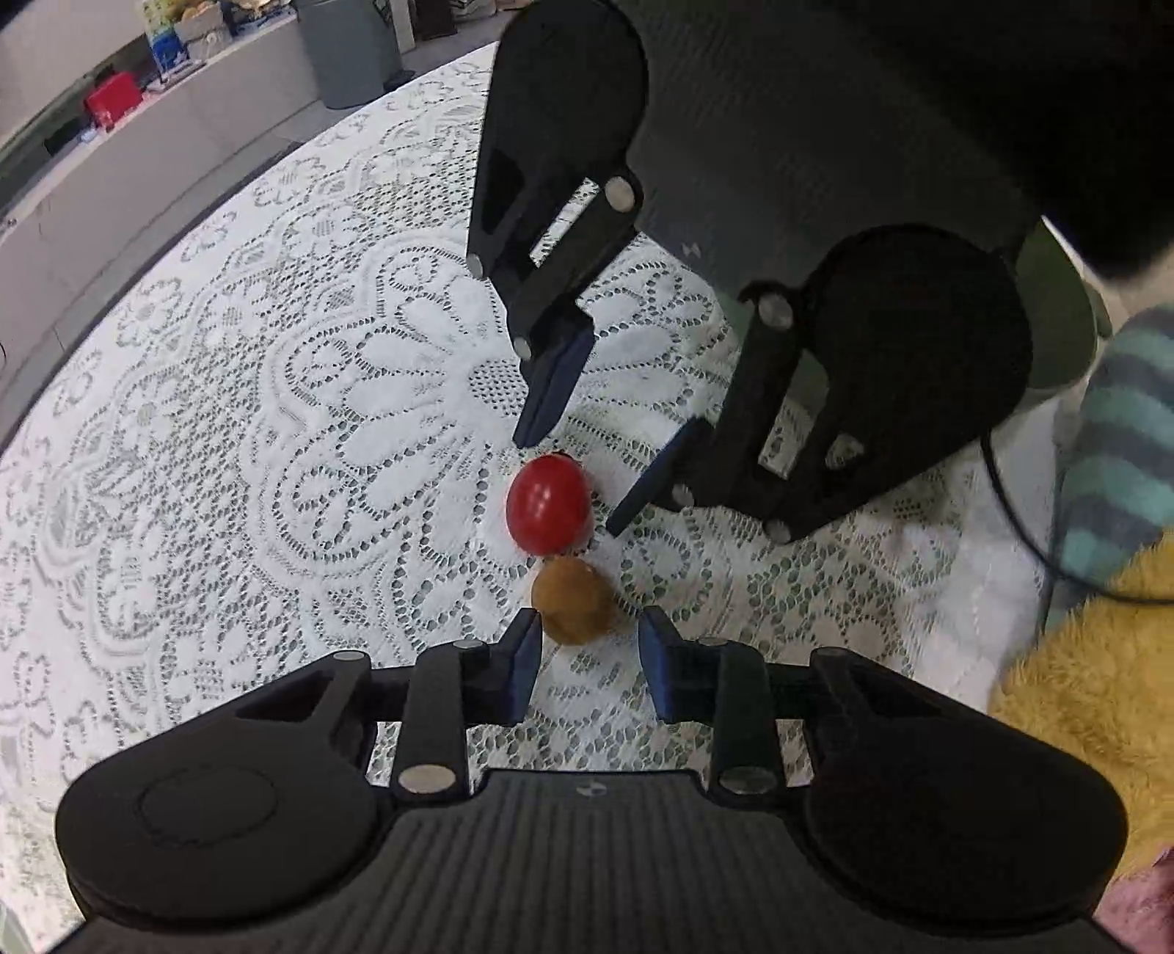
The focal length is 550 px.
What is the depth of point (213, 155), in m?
1.01
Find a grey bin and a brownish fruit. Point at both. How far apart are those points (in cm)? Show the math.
Grey bin: pixel (352, 48), depth ≈ 98.2 cm
Brownish fruit: pixel (572, 594), depth ≈ 16.8 cm
Gap across the image ≈ 134.4 cm
Depth gap = 98.2 - 16.8 = 81.4 cm
Distance = √(gap across the image² + depth gap²) = √(134.4² + 81.4²) = 157.1 cm
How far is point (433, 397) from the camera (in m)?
0.22
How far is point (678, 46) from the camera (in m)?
0.07
